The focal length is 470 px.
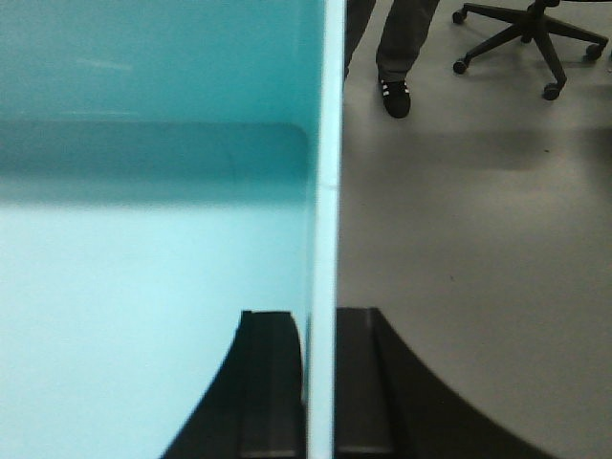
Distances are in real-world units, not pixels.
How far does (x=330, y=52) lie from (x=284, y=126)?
13.1 centimetres

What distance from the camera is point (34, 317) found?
0.636 feet

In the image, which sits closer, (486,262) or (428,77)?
(486,262)

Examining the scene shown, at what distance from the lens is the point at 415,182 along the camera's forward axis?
157.3cm

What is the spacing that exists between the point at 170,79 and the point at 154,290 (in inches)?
3.98

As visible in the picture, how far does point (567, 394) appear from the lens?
1.177 m

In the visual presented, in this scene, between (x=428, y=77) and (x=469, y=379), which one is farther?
(x=428, y=77)

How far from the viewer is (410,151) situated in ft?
5.442

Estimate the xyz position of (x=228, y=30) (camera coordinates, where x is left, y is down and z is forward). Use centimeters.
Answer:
(3.3, -8.0, 20.5)

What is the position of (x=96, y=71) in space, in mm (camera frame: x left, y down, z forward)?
(98, -68, 225)

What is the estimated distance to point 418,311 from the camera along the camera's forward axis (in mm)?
1293

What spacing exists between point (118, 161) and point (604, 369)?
1369 mm

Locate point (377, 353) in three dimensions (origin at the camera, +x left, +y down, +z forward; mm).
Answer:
(-14, 27, 93)

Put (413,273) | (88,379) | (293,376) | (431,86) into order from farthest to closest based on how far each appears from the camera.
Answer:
(431,86) → (413,273) → (88,379) → (293,376)

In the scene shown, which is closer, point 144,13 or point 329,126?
point 329,126

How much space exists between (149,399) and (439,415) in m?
0.148

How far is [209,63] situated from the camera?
0.722 ft

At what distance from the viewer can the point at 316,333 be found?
9.3 centimetres

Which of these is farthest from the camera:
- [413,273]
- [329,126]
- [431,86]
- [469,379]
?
[431,86]

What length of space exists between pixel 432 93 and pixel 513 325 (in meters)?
0.971

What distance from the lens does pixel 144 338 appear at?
0.627 feet

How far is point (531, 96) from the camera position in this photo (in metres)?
1.846

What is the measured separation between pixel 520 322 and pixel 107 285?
4.255 feet
